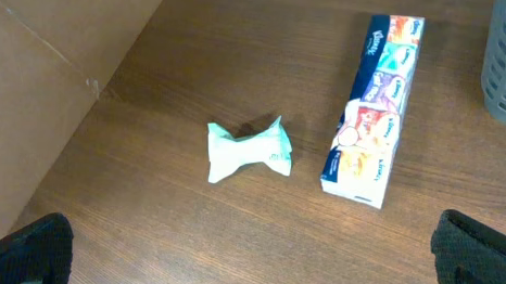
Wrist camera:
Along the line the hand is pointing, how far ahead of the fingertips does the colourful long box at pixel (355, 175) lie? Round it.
26 centimeters
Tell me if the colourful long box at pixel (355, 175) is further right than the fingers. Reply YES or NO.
YES
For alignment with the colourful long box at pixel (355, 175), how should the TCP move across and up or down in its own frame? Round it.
right: 11 centimeters / down: 18 centimeters
